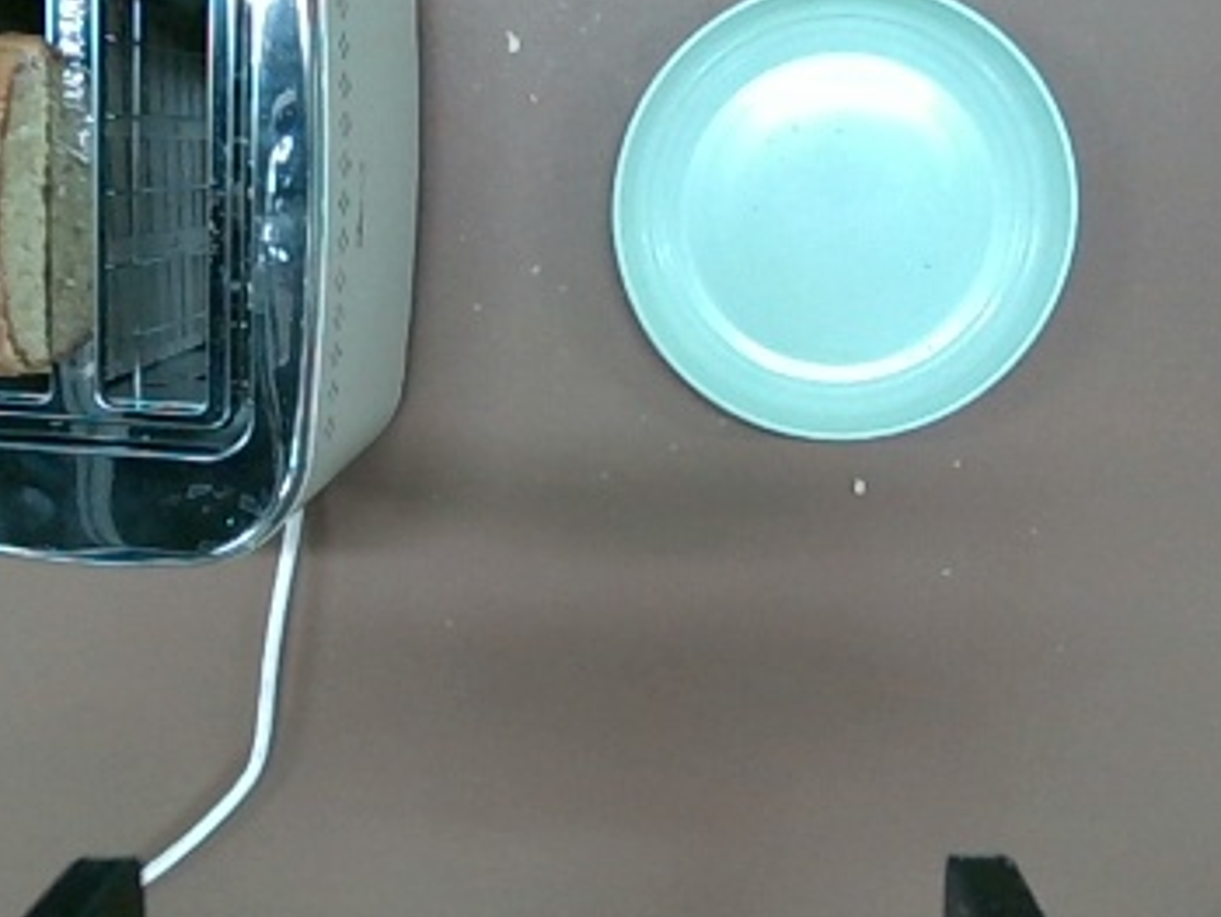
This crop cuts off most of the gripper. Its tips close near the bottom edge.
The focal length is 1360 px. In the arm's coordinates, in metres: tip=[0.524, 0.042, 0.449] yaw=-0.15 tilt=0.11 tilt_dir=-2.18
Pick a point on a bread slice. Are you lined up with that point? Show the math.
Bread slice: at (15, 291)
Where the gripper would land: (661, 329)
Gap right in the image ≈ -0.187 m
Gap up in the image ≈ 0.045 m
Image right, in the arm's axes = (cos(yaw), sin(yaw)) = (cos(-0.15), sin(-0.15)) = (0.989, -0.149)
Image up, in the arm's axes = (-sin(yaw), cos(yaw)) = (0.149, 0.989)
Move = gap right · image right + gap up · image up = -0.187 · (0.989, -0.149) + 0.045 · (0.149, 0.989) = (-0.178, 0.072) m
New position = tip + move = (0.524, 0.042) + (-0.178, 0.072) = (0.346, 0.114) m
Length of the move = √((-0.178)² + 0.072²) = 0.192 m
Lined up (within 0.02 m)? 0.192 ≥ 0.02, so no
